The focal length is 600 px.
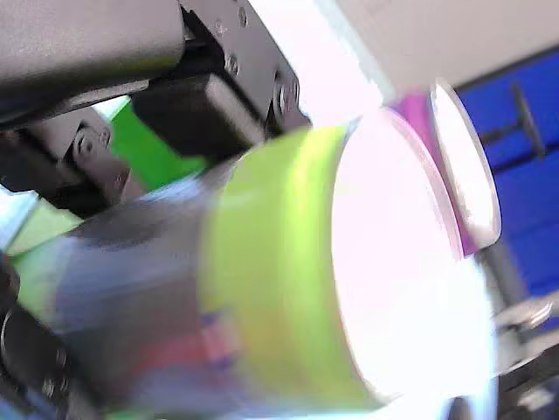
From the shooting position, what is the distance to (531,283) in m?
2.819

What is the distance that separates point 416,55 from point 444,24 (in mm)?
203

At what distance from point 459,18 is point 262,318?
7.739 feet

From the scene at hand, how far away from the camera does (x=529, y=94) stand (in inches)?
85.10

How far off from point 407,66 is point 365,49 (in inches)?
7.62

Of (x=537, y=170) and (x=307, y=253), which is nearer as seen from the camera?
(x=307, y=253)

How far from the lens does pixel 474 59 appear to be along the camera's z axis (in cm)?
216.2

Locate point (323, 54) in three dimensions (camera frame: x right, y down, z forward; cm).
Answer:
(8.0, -17.1, 51.8)

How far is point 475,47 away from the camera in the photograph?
6.976 ft

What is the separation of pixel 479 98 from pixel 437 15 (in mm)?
419

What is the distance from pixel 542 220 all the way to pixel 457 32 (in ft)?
3.522

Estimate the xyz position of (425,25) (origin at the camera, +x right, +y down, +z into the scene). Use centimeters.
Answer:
(77.6, -87.6, 215.2)

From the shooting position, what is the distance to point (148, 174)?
263 mm

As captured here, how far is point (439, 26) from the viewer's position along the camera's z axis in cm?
213.0

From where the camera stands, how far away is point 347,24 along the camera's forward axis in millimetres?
2281

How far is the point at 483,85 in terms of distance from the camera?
2229 mm

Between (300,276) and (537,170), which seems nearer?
(300,276)

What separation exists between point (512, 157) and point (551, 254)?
2.056 feet

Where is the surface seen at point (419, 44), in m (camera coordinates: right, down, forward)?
(0.761, -0.812, 2.218)

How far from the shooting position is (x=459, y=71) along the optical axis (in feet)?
7.308
